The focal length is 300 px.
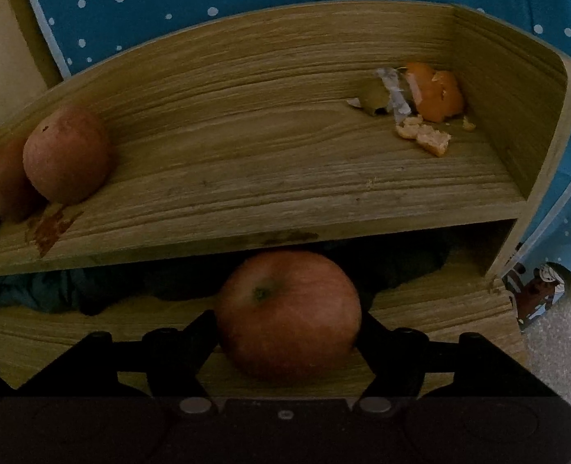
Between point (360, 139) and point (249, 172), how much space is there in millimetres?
62

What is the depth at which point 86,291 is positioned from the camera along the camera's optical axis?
171 mm

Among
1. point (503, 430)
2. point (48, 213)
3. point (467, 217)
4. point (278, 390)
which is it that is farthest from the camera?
point (48, 213)

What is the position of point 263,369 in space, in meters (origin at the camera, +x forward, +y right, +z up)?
(0.104, -0.008, -0.050)

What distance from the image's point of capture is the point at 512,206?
0.12 m

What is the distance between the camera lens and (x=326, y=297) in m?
0.11

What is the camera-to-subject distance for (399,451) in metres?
0.04

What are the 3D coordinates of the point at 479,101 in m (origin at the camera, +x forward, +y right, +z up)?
(0.138, 0.110, 0.075)

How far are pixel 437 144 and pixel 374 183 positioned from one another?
0.04 meters

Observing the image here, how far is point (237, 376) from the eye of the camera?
0.501 feet

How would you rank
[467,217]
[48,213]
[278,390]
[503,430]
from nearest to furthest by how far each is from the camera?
[503,430], [467,217], [278,390], [48,213]

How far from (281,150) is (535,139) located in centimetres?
12.9

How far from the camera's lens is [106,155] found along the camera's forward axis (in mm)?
167

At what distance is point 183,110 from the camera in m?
0.19

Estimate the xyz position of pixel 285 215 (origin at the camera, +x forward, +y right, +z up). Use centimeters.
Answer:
(13.3, 0.0, 0.7)

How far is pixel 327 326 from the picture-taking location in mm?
102

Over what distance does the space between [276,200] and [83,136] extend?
12.4 centimetres

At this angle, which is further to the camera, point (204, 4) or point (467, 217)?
point (204, 4)

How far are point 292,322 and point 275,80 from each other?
0.15m

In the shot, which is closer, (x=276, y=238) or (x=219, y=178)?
(x=276, y=238)

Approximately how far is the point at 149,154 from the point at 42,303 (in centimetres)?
15.3

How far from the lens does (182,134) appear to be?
188 millimetres
